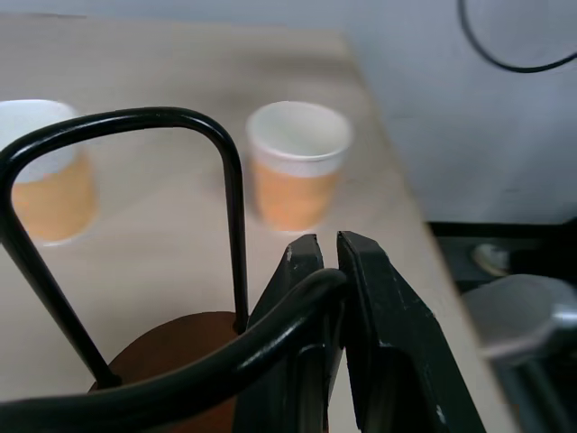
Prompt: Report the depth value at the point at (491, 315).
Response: ~42.2 cm

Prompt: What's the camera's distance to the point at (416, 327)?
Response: ~6.3 cm

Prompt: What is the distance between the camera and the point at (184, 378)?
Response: ~6.7 cm

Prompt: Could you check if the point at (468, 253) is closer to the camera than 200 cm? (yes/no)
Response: Yes

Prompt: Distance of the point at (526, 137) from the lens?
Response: ~88.2 cm

